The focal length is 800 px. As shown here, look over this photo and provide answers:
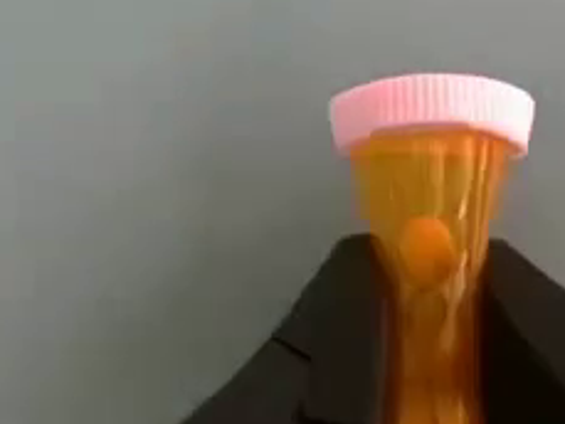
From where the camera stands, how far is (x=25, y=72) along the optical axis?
0.403 ft

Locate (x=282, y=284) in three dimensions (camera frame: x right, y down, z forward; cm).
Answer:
(0.0, 1.0, 11.9)

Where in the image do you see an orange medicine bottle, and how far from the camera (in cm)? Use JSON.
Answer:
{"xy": [433, 188], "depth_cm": 9.1}

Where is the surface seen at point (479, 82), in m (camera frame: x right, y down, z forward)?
(0.023, -0.015, 0.091)

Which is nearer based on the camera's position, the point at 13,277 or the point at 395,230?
the point at 395,230

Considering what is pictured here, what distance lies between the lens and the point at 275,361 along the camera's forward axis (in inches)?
2.86

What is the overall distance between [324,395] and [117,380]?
56mm

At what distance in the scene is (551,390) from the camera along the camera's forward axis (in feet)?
0.23

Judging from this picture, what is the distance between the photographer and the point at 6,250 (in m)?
0.12

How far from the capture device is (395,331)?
91mm

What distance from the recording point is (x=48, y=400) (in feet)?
0.38

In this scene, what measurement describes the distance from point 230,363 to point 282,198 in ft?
0.08

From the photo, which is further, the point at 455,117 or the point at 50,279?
the point at 50,279

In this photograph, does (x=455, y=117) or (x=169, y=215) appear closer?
(x=455, y=117)

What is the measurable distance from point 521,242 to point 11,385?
0.252ft

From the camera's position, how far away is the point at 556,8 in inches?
5.23

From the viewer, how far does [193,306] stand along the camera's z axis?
118mm

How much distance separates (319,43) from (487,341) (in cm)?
5.9
